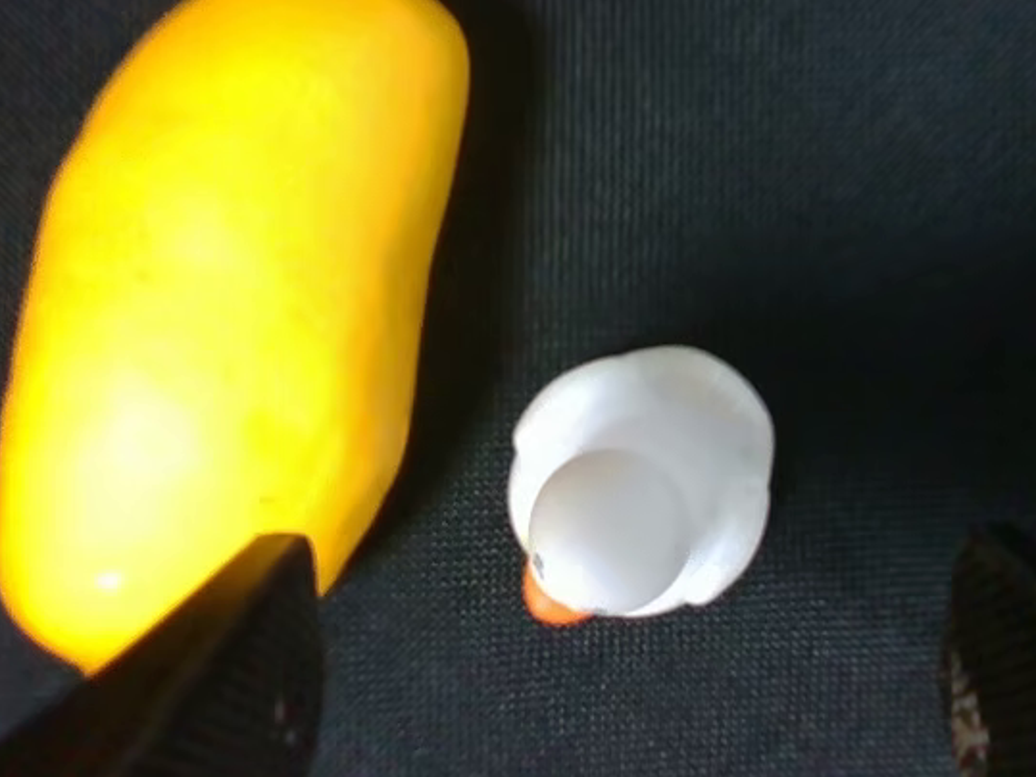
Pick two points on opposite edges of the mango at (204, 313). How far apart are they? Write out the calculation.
Actual size ≈ 5.9 cm
Opposite edges: (29, 282), (418, 352)
Size in pixels = √((418 - 29)² + (352 - 282)²) = 395 px
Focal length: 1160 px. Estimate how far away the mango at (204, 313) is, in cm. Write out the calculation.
Depth = focal length × actual size / size in pixels = 1160 × 5.9 / 395 = 17.3 cm
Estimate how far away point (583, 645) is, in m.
0.219
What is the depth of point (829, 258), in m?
0.218
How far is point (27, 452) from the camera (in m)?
0.169
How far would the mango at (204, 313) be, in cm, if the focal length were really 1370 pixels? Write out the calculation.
Depth = focal length × actual size / size in pixels = 1370 × 5.9 / 395 = 20.5 cm
